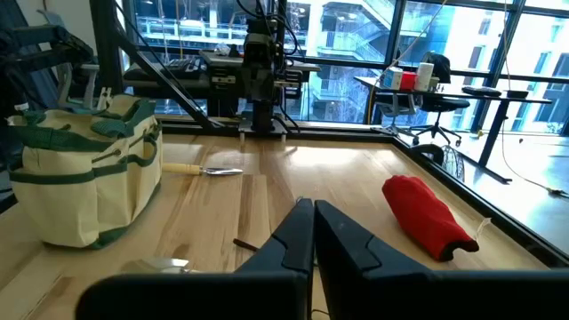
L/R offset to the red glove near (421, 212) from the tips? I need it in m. Estimate: 0.17 m to the right.
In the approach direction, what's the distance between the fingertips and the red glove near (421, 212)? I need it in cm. Something like 25 cm.
